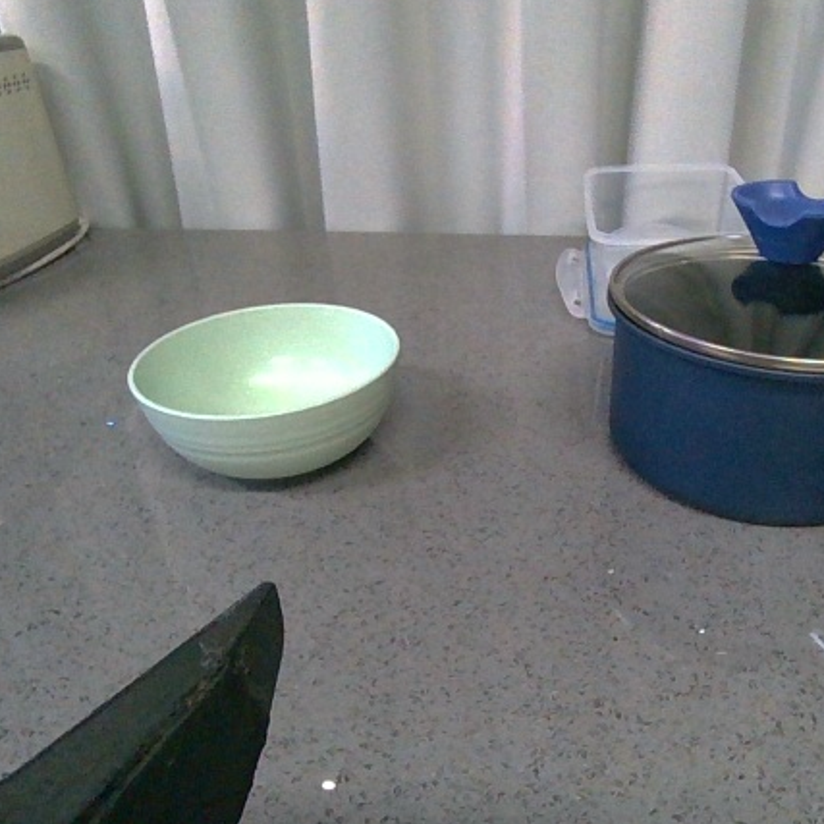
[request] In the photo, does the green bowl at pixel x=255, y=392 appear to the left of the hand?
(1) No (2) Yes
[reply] (2) Yes
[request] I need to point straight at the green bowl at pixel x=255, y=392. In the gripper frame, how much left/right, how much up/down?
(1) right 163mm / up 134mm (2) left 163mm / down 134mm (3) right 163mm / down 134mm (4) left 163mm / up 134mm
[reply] (2) left 163mm / down 134mm
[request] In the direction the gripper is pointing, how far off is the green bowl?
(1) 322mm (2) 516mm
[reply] (1) 322mm
